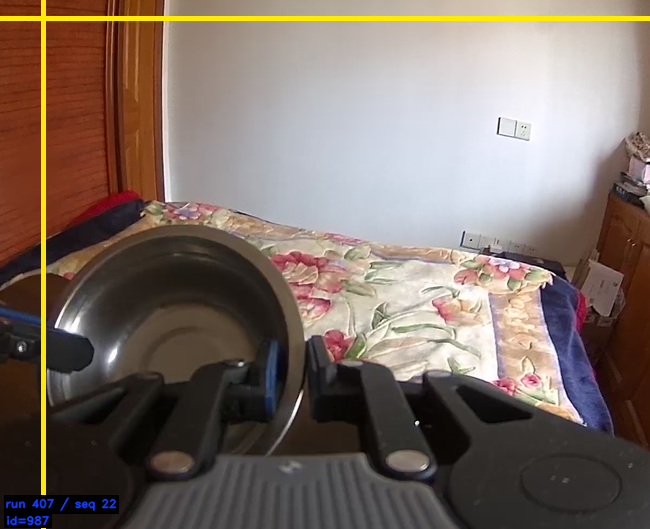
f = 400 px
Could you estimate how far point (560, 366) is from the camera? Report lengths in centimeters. 78.5 cm
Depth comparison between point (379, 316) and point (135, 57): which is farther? point (135, 57)
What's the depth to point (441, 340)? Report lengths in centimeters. 86.2 cm
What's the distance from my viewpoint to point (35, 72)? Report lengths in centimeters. 78.0 cm
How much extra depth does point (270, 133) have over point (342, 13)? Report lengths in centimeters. 34.4 cm
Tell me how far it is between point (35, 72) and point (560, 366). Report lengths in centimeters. 152.5 cm
